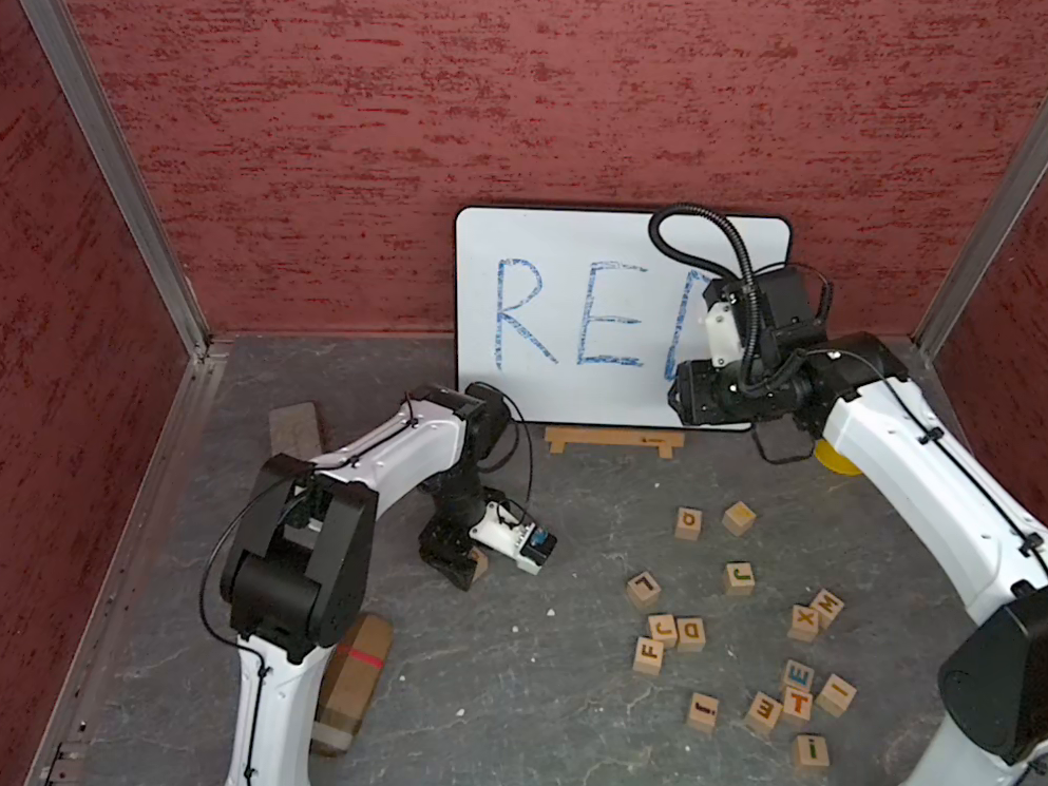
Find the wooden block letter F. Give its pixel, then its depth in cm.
(649, 655), 88.0 cm
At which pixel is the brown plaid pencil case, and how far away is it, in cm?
(345, 697), 84.2 cm
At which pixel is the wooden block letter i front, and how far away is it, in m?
(810, 748), 0.814 m
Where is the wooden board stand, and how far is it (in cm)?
(559, 437), 106.0 cm
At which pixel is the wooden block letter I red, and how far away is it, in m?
(704, 711), 0.840 m
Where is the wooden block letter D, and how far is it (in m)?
(690, 634), 0.896 m
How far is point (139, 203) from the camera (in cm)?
104.4
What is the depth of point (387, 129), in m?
0.977
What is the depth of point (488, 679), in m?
0.887
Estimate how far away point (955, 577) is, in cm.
51.3
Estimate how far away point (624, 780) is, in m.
0.820
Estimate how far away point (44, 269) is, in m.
0.883
